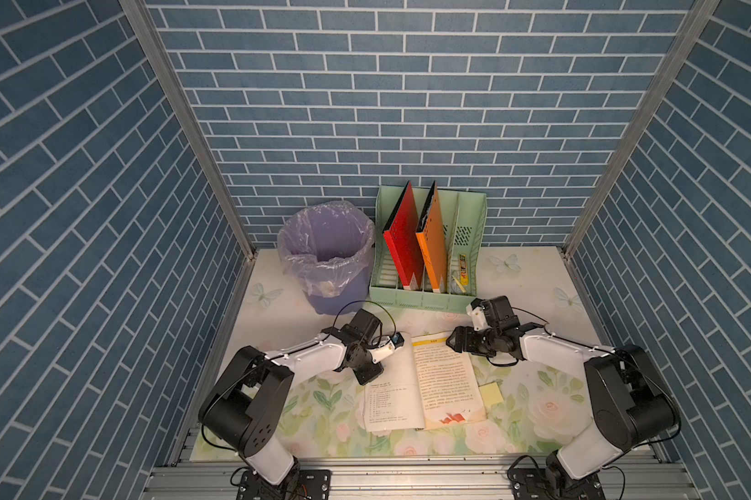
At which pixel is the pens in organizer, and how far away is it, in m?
(463, 280), 1.128 m
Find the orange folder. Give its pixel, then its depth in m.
(429, 230), 0.879 m
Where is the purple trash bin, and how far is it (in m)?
(326, 249), 1.040 m
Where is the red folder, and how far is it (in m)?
(403, 235), 0.873 m
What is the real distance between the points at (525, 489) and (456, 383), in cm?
27.4
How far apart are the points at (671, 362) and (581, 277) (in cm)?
45.2
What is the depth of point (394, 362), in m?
0.920
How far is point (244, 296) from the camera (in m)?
1.106
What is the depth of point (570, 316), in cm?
106.6
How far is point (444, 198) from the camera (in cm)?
104.7
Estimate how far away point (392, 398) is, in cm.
86.5
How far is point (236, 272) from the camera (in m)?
1.190
